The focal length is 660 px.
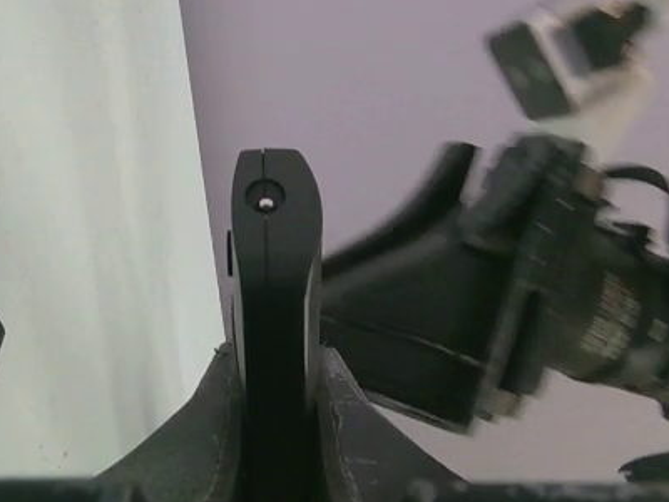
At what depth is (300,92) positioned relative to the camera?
0.742 meters

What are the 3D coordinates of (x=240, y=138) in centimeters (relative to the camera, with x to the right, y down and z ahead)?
(-11.0, -13.0, 75.1)

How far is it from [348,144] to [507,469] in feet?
1.437

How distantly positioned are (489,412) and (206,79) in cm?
60.6

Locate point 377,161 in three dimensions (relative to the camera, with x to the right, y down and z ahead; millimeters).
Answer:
(47, -101, 750)

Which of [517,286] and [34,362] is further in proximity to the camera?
[34,362]

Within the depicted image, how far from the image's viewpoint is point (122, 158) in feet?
1.530

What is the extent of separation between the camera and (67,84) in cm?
38.9

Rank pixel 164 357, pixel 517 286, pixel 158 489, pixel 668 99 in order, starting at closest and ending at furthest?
pixel 158 489, pixel 517 286, pixel 164 357, pixel 668 99

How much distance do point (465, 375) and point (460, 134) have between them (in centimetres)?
55.4

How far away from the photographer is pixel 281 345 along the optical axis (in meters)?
0.090

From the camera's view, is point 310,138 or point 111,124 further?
point 310,138

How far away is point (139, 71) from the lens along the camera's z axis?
52.1cm

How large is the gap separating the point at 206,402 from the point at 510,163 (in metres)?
0.154

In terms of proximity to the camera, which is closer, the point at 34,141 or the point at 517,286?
the point at 517,286

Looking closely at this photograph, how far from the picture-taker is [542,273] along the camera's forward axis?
22.4 cm

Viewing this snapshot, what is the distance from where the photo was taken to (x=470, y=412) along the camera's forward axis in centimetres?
22.0

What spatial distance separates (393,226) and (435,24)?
20.47 inches

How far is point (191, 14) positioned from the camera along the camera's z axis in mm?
732

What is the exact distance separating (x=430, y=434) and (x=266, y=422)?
2.449ft

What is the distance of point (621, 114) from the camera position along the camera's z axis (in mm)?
253

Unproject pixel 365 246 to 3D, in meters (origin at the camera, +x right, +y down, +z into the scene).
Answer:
(0.012, -0.002, 0.265)

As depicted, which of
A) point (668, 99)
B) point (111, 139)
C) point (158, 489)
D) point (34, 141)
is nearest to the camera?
point (158, 489)
